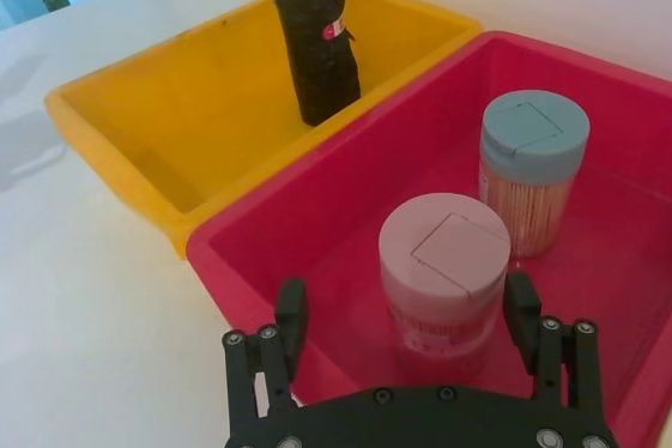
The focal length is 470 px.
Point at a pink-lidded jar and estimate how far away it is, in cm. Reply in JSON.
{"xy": [443, 267], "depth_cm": 17.2}
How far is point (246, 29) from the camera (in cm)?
37.9
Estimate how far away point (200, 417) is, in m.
0.221
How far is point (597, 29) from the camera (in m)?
0.336
